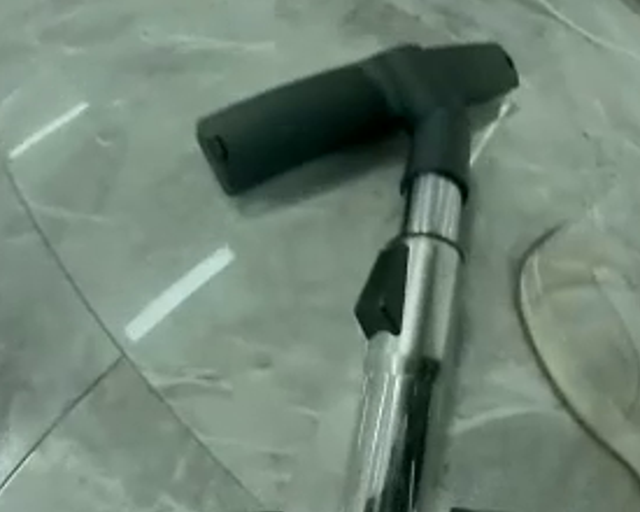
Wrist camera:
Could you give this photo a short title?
T-shaped tool on tiled floor
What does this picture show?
A metal tube with a dark T-shaped head, much like a vacuum cleaner wand, lies on a greyish tiled floor, with part of a pale, see-through curved object at the right.
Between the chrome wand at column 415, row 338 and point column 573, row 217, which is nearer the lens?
The chrome wand at column 415, row 338
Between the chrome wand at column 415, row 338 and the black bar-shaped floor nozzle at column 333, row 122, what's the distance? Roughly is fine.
14 cm
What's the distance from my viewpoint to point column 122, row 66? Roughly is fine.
29 cm
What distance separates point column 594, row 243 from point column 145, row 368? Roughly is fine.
26 cm
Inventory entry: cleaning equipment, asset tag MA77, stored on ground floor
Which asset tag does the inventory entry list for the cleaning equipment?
The entry lists asset tag MA77.
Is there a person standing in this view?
No, nobody can be seen here.
